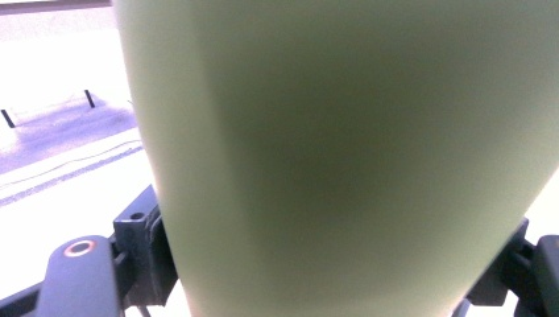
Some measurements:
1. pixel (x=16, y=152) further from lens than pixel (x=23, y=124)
No.
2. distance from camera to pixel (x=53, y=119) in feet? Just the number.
5.9
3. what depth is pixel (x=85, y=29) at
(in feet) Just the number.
4.2
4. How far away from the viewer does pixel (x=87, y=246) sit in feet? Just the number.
0.2
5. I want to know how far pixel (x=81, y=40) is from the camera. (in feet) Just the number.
4.2
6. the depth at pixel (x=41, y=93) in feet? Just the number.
4.2
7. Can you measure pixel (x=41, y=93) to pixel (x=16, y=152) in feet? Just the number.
1.5
